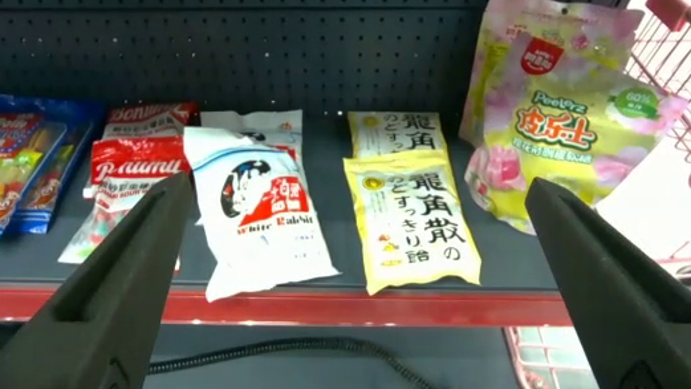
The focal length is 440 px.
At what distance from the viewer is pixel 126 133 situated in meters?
0.53

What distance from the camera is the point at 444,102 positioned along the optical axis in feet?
1.96

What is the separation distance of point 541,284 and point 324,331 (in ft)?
1.38

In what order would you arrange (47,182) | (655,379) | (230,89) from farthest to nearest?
(230,89), (47,182), (655,379)

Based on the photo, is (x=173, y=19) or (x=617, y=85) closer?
(x=617, y=85)

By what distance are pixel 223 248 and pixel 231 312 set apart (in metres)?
0.07

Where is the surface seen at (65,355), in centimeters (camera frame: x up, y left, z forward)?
(-2.6, 4.6, 6.9)

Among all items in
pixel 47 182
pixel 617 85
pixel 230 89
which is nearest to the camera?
pixel 617 85

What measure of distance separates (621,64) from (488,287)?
0.907ft

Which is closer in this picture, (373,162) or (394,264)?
(394,264)

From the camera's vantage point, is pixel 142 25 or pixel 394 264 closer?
pixel 394 264

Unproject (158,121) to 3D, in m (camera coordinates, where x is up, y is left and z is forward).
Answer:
(0.093, 0.239, 0.550)

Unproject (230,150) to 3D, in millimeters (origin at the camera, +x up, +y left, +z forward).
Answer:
(46, 122, 457)

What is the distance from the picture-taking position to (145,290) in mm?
93

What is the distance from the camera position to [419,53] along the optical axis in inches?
21.33

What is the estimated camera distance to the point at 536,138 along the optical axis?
0.44 metres

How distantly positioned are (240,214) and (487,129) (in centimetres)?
27.7

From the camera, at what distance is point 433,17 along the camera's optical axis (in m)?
0.51

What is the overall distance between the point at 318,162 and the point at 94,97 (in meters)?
0.32

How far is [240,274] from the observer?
1.330 ft

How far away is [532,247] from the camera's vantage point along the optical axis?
48.3cm

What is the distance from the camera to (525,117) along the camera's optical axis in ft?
1.43

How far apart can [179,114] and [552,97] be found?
43.5 centimetres
